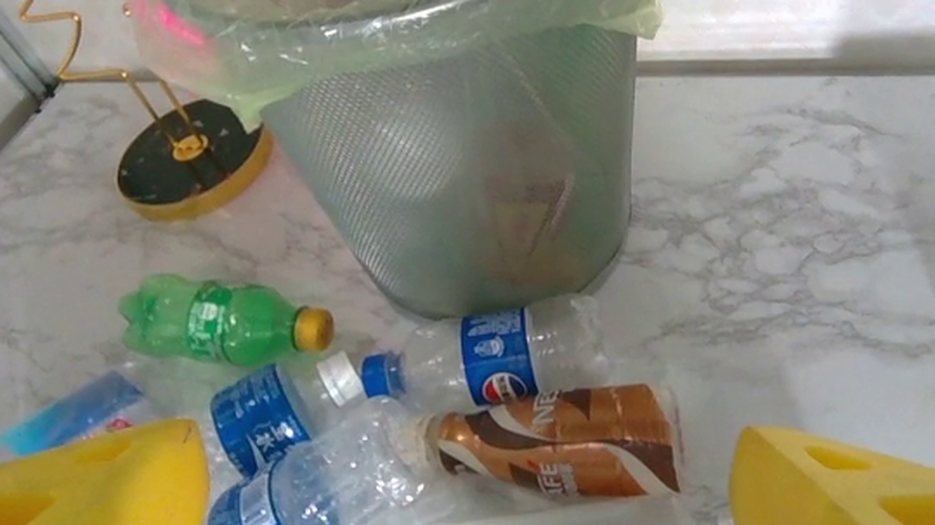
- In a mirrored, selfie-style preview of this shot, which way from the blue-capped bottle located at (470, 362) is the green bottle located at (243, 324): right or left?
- Right.
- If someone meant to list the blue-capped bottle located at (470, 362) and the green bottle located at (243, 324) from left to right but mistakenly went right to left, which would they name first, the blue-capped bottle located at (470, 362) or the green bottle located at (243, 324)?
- The blue-capped bottle.
